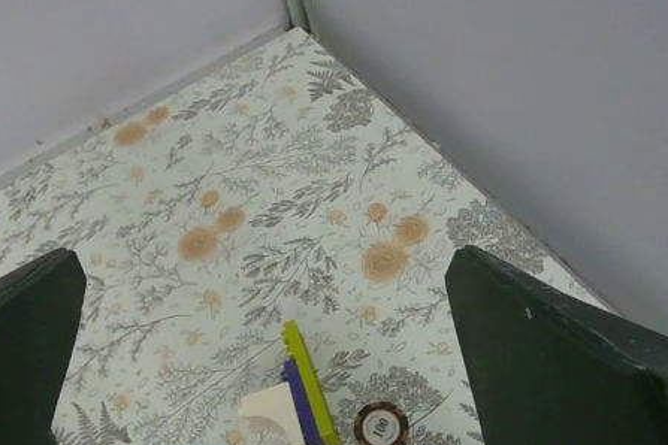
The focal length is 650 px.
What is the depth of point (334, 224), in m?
0.602
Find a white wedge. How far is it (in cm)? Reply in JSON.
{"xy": [274, 405], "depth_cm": 46.9}
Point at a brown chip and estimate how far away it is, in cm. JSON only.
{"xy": [381, 427], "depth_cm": 46.7}
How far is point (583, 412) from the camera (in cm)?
8.6
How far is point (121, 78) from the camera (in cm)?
79.3
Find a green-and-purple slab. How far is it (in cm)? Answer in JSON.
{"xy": [311, 386], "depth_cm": 47.3}
